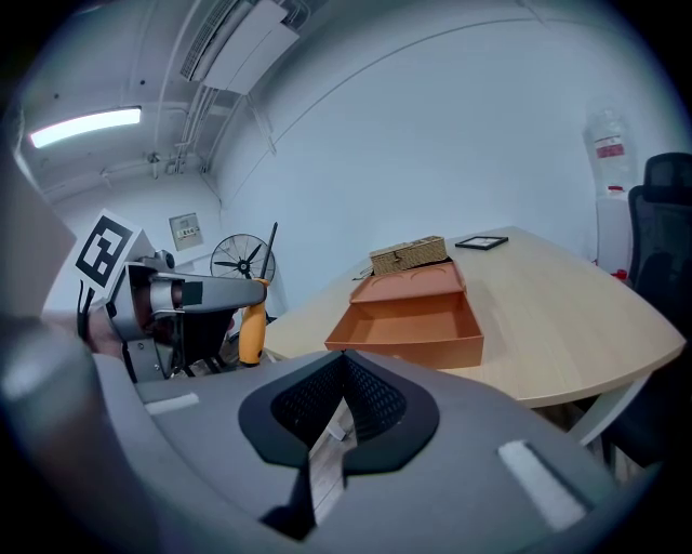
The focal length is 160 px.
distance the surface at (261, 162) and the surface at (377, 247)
1.621 meters
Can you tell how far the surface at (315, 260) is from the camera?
1.560 meters
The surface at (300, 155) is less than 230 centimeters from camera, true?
yes
